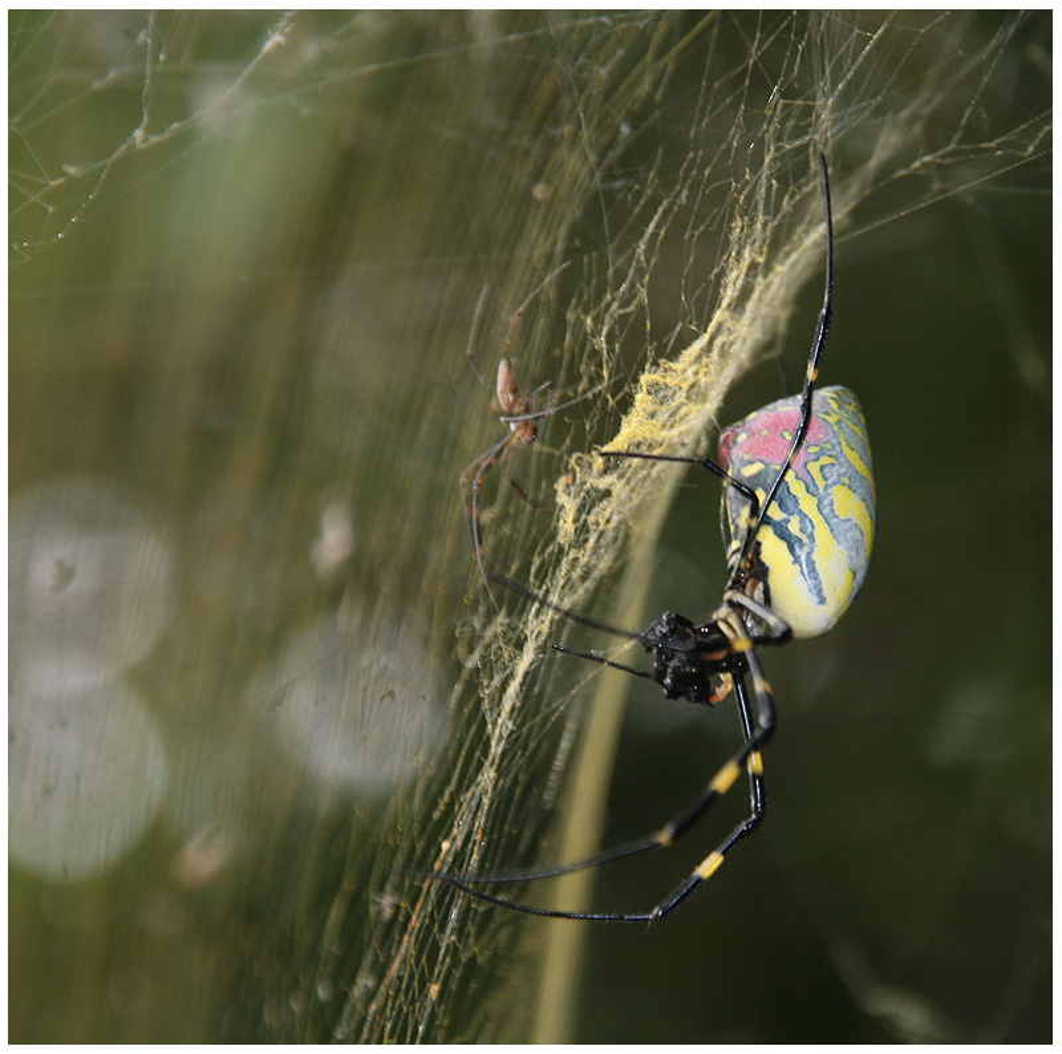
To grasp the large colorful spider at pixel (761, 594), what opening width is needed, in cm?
about 3.1 centimetres

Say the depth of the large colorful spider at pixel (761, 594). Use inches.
about 4.0 inches

